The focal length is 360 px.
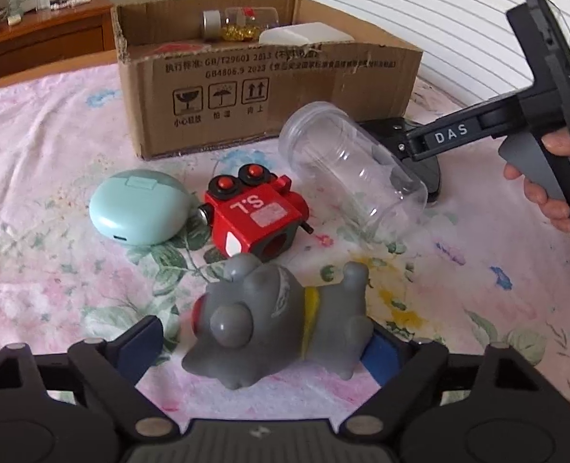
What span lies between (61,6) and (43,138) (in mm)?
1033

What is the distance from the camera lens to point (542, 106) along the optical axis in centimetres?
16.7

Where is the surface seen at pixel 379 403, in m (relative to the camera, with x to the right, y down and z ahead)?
(0.020, 0.036, 0.067)

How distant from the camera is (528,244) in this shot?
24.0 centimetres

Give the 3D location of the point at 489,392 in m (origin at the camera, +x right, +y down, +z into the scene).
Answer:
(0.047, 0.036, 0.065)

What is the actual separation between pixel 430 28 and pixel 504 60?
0.145 m

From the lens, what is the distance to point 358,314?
0.127 metres

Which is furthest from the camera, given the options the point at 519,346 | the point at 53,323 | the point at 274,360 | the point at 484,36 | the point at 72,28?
the point at 72,28

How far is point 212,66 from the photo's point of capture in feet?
0.688

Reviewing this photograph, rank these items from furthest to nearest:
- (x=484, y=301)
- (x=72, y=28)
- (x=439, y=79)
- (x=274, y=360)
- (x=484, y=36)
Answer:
1. (x=72, y=28)
2. (x=439, y=79)
3. (x=484, y=36)
4. (x=484, y=301)
5. (x=274, y=360)

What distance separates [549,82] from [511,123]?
0.128 feet

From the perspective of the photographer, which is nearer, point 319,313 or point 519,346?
point 319,313

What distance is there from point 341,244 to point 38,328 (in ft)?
0.576

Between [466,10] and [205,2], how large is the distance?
1.310ft

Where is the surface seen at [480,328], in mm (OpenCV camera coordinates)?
(115, 56, 182)

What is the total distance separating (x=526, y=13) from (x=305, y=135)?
0.536 ft

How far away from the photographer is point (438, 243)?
225 mm

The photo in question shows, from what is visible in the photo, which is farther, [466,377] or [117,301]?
[117,301]

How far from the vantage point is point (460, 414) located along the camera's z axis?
0.195ft

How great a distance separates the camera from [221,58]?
20.9 centimetres

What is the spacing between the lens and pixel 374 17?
58.2 cm

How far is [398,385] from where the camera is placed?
74 millimetres

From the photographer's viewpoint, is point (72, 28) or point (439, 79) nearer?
point (439, 79)
